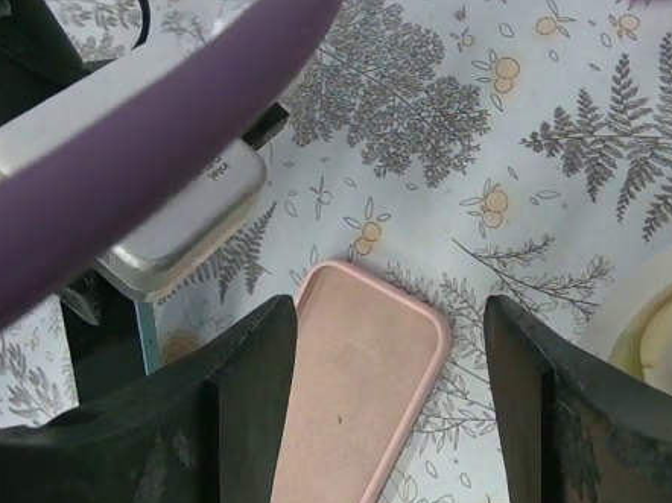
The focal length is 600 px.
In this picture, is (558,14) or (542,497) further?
(558,14)

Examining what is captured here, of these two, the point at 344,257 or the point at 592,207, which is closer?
the point at 592,207

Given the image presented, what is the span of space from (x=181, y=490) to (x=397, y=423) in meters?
0.193

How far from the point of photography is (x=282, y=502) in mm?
285

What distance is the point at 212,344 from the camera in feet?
0.369

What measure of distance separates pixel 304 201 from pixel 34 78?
0.143 metres

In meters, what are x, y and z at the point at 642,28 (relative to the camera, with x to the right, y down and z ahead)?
(0.124, -0.091, 0.228)

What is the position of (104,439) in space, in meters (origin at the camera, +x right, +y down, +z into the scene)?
(-0.024, 0.020, 0.065)

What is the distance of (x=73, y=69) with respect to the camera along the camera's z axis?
19.3cm

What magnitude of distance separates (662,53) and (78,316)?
263 millimetres

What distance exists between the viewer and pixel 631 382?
0.087 m

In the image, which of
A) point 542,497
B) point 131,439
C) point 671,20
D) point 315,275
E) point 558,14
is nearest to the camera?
point 131,439

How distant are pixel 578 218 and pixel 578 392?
168 millimetres

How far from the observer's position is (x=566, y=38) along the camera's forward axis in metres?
0.243

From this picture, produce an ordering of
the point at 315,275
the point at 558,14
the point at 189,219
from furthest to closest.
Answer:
the point at 315,275
the point at 558,14
the point at 189,219

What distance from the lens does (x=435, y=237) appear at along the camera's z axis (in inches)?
10.40

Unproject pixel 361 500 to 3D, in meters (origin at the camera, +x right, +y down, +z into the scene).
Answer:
(0.011, 0.110, 0.264)

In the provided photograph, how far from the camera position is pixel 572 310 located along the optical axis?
0.758ft

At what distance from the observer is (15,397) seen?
398 mm

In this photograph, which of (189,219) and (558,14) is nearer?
(189,219)

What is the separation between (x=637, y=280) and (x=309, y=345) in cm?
16.8

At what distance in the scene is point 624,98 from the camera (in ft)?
0.751

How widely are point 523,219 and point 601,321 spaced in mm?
95
